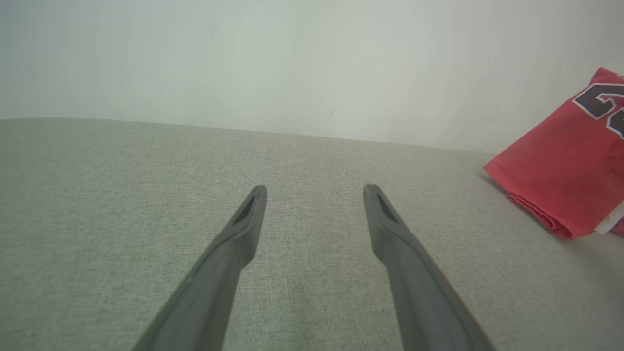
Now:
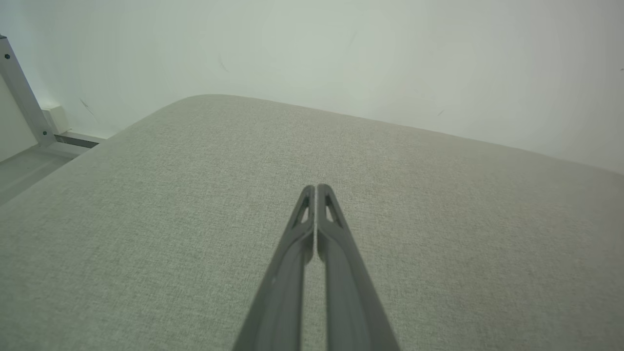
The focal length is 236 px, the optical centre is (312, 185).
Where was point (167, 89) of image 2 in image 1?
out of view
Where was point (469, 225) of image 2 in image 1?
[342, 284]
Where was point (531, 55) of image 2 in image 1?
[404, 50]
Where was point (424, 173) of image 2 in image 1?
[290, 208]
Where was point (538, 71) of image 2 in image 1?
[413, 66]
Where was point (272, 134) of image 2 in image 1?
[58, 181]
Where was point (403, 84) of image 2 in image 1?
[283, 86]
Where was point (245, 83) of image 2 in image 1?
[76, 95]
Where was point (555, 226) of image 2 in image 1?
[444, 248]
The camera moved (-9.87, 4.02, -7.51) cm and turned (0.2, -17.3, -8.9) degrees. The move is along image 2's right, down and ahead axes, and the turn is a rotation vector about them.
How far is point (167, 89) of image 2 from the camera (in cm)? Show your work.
Same point in image 1: out of view, so can't triangulate
Depth by eye ≈ 63.8 cm
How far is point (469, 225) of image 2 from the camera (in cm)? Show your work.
Same point in image 1: (342, 284)
Lens distortion: small
With the camera's turn undone = (342, 284) rotated by (-0.2, 17.3, 8.9) degrees = (402, 302)
Disparity in y = 302 - 225 = 77 px
Pixels from centre = 302 - 185 = 117 px
Depth = (focal length · move down - pixels from centre · move ahead) / disparity = (236 · 4.02 - 117 · (-7.51)) / 77 = (948.72 - (-878.67)) / 77 = 1827.39 / 77 = 23.7 cm
